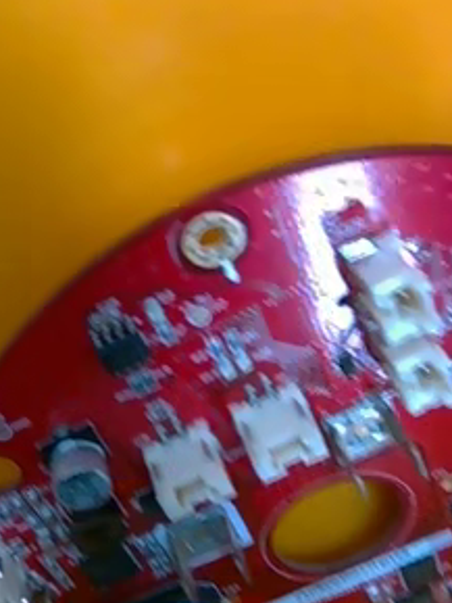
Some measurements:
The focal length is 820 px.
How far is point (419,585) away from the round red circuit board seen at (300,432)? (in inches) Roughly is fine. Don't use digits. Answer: two inches
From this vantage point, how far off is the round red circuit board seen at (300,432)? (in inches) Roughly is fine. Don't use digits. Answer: four inches
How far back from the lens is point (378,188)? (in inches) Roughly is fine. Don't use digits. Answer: three inches
